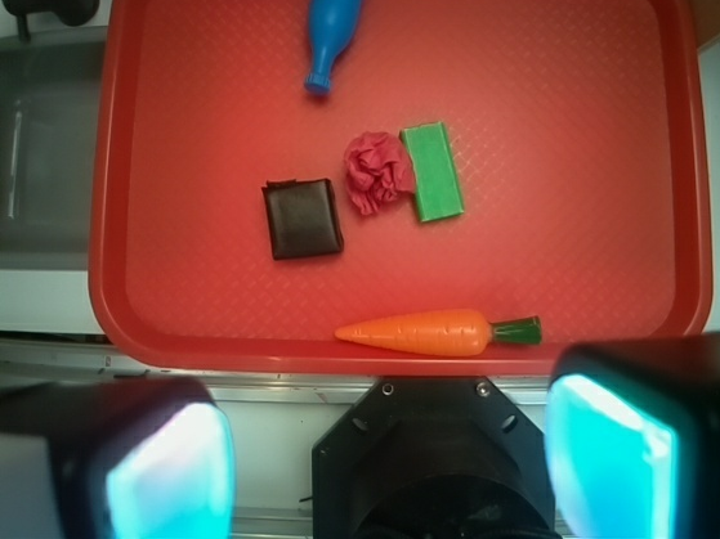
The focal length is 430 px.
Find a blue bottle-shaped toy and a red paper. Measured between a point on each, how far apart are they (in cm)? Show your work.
Blue bottle-shaped toy: pixel (336, 5), depth ≈ 26.5 cm
Red paper: pixel (375, 173), depth ≈ 24.7 cm
Difference in the image plane ≈ 11.3 cm
Depth difference = 26.5 − 24.7 = 1.8 cm
Straight-line distance = √(difference in the image plane² + depth difference²) = √(11.3² + 1.8²) = 11.4 cm
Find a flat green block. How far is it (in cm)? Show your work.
Position in the image: (432, 173)
Edges: (422, 124), (443, 219)
Size in the image = √((443 − 422)² + (219 − 124)²) = 97 px
Physical size ≈ 6.2 cm
Depth = focal length × physical size / size in the image = 430 × 6.2 / 97 = 27.5 cm
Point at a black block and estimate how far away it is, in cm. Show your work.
Position in the image: (303, 218)
Edges: (297, 181), (309, 256)
Size in the image = √((309 − 297)² + (256 − 181)²) = 76 px
Physical size ≈ 4.6 cm
Depth = focal length × physical size / size in the image = 430 × 4.6 / 76 = 26.0 cm
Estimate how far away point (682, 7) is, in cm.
28.9
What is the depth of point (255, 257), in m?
0.274
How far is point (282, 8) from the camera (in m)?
0.289
